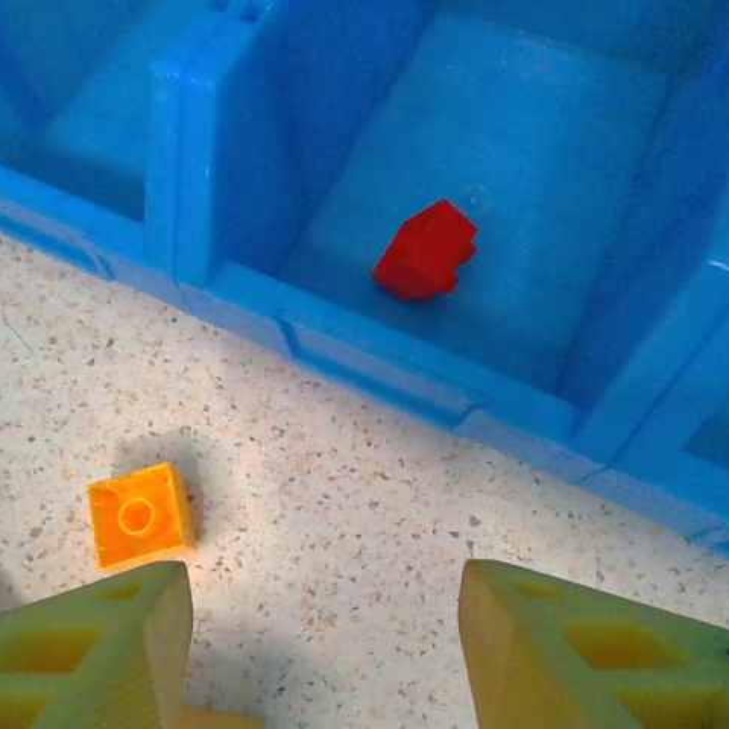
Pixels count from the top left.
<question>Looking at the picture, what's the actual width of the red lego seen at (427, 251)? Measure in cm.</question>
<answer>Somewhere near 2.9 centimetres.</answer>
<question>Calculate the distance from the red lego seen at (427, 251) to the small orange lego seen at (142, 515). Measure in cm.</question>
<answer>14.5 centimetres or so.</answer>
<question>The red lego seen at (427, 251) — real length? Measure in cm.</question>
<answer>I'd put the red lego seen at (427, 251) at 4.2 centimetres.</answer>
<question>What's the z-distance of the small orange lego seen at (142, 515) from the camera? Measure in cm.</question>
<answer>The small orange lego seen at (142, 515) sits about 21.5 centimetres away.</answer>
